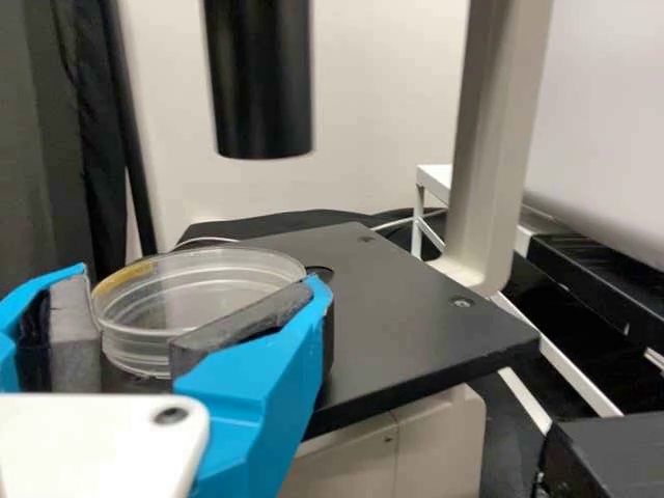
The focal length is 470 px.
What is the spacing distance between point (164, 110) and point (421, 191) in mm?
514

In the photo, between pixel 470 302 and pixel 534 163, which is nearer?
pixel 470 302

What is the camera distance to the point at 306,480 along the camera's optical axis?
8.90 inches

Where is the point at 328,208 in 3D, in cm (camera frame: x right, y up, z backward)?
(0.0, 8.5, -104.5)

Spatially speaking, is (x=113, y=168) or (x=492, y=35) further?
(x=113, y=168)

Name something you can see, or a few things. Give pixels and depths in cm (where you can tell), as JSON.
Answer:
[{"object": "dish", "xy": [209, 277]}, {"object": "dark objective tube", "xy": [259, 82], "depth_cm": 18.1}]

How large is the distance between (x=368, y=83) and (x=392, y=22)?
0.12 meters

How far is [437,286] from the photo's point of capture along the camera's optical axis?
25.8cm

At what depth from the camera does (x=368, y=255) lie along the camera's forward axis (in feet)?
0.97

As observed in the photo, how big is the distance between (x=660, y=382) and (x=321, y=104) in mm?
757

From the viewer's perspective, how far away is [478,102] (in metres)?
0.27

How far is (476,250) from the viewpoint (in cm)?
29.1

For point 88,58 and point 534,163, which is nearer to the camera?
point 534,163

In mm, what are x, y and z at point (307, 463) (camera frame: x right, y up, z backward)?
(-10, -103, -223)

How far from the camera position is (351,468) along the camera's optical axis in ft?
0.77

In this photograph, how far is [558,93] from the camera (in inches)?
14.40

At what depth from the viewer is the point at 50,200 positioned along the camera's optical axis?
780mm

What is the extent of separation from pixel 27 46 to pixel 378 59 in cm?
60.5
